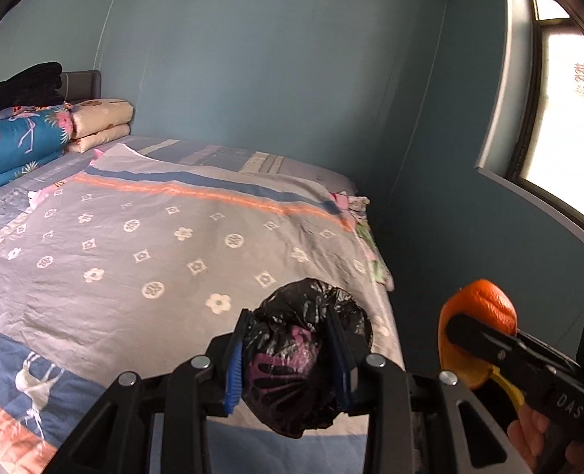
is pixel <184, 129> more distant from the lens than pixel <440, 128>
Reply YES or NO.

YES.

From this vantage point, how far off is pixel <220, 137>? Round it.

162 centimetres.

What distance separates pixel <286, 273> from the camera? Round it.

54 centimetres.

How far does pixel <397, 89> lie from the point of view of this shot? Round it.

133 centimetres.

